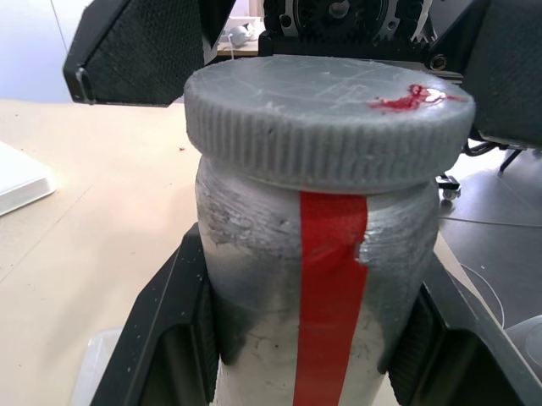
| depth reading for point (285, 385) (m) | 0.07 |
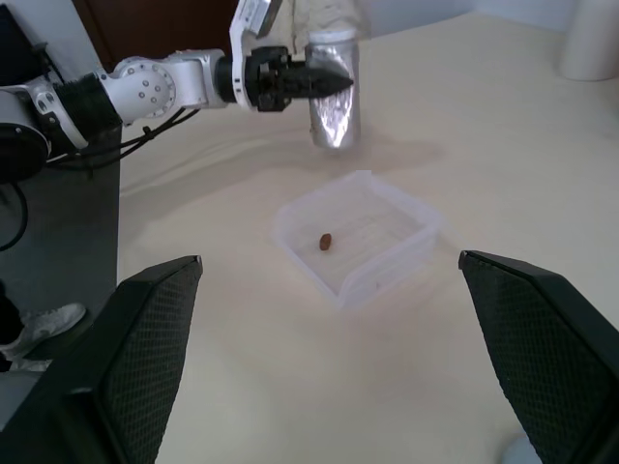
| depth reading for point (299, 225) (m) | 0.37 |
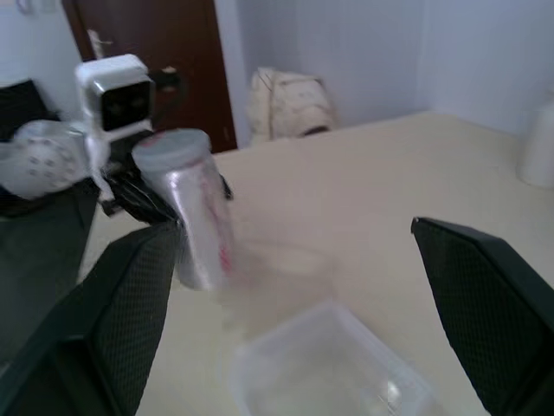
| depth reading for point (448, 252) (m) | 0.08 |
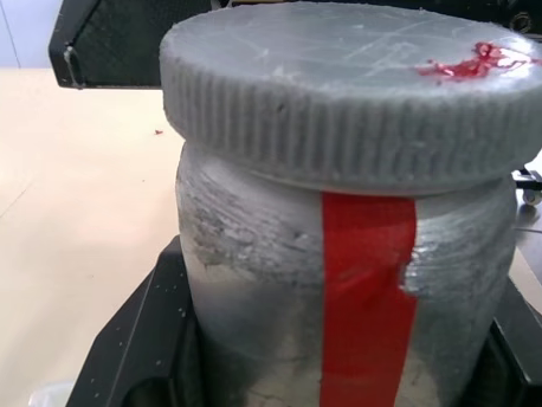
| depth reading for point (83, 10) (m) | 0.07 |
